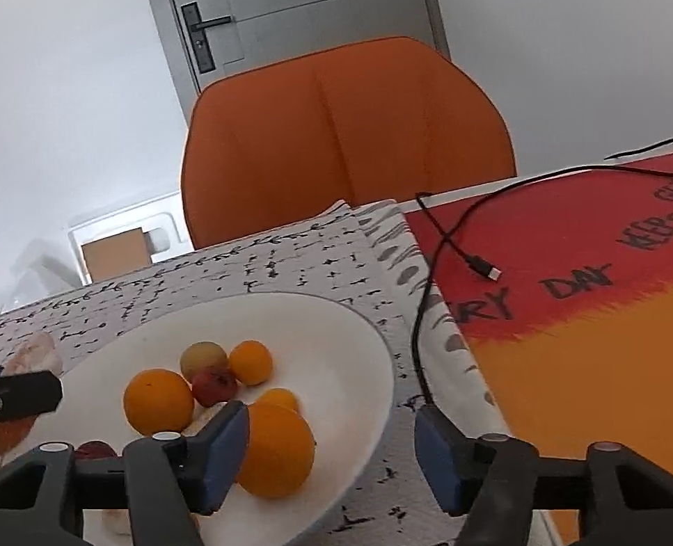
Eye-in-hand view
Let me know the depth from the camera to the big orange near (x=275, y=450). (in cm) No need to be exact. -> About 20 centimetres
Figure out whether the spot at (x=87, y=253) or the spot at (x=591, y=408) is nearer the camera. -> The spot at (x=591, y=408)
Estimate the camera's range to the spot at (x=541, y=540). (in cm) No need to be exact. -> About 16 centimetres
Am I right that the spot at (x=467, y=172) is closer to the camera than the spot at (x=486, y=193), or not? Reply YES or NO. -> NO
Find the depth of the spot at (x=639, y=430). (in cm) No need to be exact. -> About 20 centimetres
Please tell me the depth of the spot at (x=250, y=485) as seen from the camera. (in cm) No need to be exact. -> About 20 centimetres
